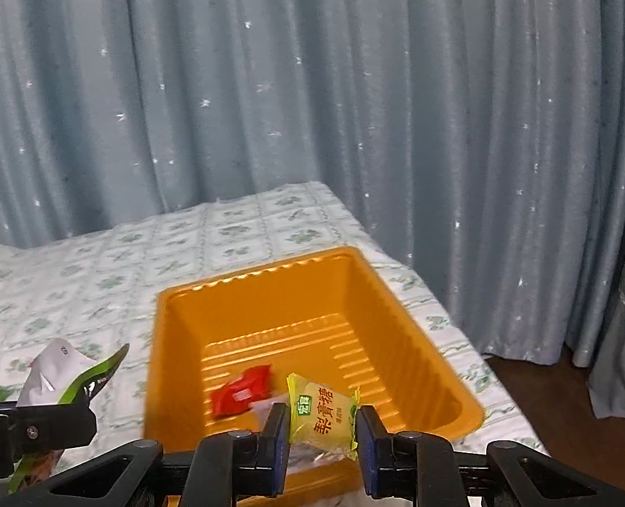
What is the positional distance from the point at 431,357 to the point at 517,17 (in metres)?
1.017

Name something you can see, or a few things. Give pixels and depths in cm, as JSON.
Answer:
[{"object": "orange tray", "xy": [440, 369], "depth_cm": 27.8}, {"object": "yellow candy", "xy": [322, 414], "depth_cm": 13.6}]

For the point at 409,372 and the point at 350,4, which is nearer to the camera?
the point at 409,372

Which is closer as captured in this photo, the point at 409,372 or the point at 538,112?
the point at 409,372

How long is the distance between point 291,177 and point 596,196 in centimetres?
88.4

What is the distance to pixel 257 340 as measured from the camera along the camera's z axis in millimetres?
443

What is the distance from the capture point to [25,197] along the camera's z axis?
829mm

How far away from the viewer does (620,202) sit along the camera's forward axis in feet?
3.303

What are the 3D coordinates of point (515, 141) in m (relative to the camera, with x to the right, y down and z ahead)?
(0.542, -0.319, 1.062)

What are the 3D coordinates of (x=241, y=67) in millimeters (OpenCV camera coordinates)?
(-143, -382, 821)

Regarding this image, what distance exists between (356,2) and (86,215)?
770mm

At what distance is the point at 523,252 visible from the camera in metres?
1.214

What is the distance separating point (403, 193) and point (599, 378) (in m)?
0.887

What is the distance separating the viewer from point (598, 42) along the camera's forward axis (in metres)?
0.865

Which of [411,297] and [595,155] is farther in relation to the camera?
[595,155]

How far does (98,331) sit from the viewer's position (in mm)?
495

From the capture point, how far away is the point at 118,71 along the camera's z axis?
0.738 m

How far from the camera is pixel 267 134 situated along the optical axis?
2.874 ft
